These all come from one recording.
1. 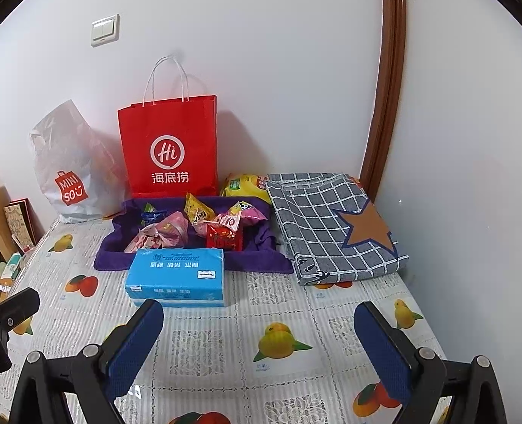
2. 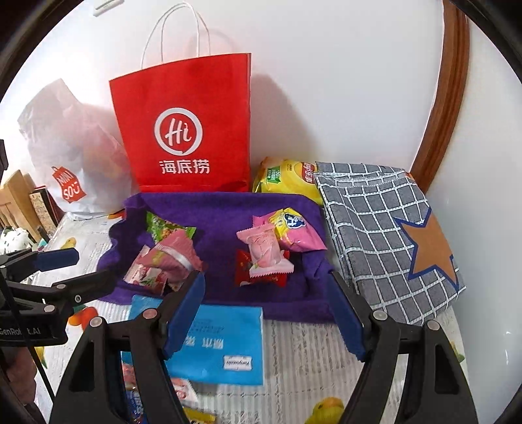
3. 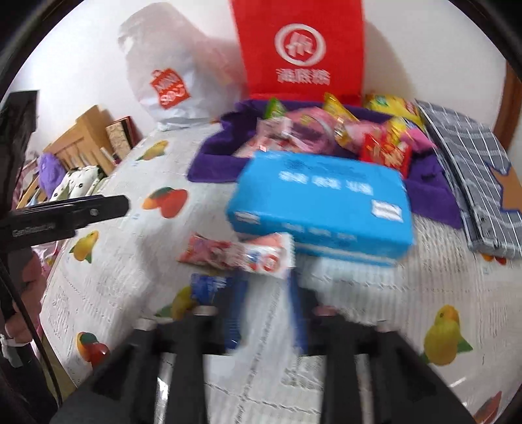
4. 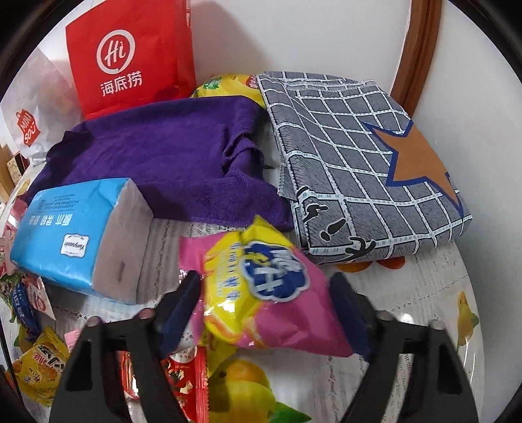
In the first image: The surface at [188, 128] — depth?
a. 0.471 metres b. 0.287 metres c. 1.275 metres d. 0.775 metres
a.
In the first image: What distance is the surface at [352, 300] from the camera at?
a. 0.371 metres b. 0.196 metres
a.
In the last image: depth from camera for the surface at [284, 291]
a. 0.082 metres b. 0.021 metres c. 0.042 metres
a.
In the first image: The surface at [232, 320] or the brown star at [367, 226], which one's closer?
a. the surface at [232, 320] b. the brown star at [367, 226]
a.
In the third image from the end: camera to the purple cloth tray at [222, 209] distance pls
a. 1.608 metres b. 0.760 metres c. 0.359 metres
c.
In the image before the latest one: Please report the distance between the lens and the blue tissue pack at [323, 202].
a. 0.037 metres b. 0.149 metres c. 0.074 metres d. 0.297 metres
b.
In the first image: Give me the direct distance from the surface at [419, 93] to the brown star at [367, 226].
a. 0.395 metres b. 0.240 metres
a.
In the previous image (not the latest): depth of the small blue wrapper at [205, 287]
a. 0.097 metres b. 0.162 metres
b.
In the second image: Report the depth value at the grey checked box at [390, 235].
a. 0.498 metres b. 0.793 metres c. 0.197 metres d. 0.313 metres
d.
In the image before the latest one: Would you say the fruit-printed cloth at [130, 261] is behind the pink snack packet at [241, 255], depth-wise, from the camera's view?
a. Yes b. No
a.
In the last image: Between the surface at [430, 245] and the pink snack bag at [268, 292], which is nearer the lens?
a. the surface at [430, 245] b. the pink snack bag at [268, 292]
b.
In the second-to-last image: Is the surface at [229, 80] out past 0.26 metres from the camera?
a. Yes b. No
a.
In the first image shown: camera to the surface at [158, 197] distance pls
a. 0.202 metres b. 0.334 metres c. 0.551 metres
c.
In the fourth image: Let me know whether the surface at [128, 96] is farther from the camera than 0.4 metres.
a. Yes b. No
b.
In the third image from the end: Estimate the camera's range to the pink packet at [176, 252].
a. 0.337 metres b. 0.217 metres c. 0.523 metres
b.
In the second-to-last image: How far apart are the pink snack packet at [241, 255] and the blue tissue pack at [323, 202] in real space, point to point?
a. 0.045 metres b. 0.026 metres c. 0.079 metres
c.
